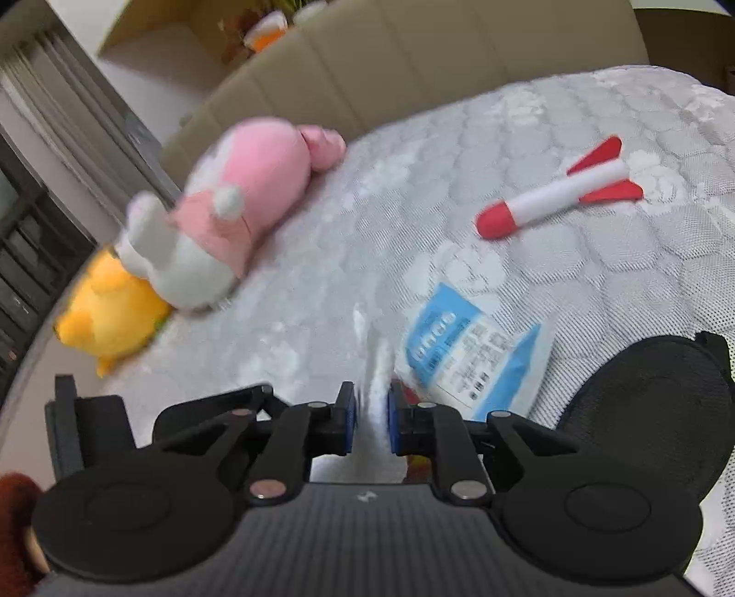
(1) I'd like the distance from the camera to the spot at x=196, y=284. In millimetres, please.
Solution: 512 millimetres
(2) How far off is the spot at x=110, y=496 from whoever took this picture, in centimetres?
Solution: 4.2 centimetres
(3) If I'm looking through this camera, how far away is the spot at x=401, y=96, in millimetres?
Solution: 670 millimetres
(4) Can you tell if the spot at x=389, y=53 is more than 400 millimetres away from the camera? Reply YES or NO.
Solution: YES
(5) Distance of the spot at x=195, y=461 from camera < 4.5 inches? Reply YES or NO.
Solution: YES
